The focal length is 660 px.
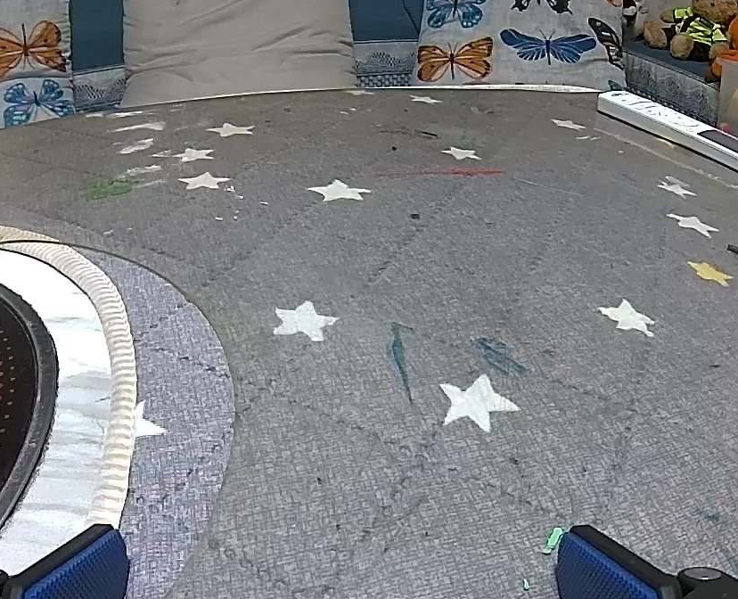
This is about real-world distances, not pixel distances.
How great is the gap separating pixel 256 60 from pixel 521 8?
0.77 m

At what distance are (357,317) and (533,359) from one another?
64mm

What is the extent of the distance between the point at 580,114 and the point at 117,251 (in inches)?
15.61

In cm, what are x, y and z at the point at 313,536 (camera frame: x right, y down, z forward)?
(-1.4, 5.8, 15.6)

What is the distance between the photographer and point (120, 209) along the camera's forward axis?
317 mm

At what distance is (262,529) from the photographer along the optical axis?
157mm

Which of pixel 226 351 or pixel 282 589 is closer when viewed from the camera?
pixel 282 589

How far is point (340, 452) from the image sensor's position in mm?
181

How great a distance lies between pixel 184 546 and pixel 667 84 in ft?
6.15

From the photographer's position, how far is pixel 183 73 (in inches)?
60.65

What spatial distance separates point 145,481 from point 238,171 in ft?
0.74

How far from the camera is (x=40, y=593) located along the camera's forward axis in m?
0.09

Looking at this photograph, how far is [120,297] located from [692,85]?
1.73 m

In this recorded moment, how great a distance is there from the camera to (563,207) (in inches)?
13.44

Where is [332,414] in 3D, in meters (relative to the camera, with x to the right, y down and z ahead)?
(-0.011, 0.034, 0.195)

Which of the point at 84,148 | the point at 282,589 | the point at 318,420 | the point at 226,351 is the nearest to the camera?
the point at 282,589

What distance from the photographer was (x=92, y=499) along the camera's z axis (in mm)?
164

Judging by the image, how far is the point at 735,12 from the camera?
5.195 feet

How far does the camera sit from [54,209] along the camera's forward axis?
317mm

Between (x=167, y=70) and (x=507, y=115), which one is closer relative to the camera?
(x=507, y=115)

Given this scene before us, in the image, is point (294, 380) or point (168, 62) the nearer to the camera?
point (294, 380)

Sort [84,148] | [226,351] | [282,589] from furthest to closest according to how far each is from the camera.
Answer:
[84,148] → [226,351] → [282,589]

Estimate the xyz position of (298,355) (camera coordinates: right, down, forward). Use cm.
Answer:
(-2.4, 1.8, 22.0)
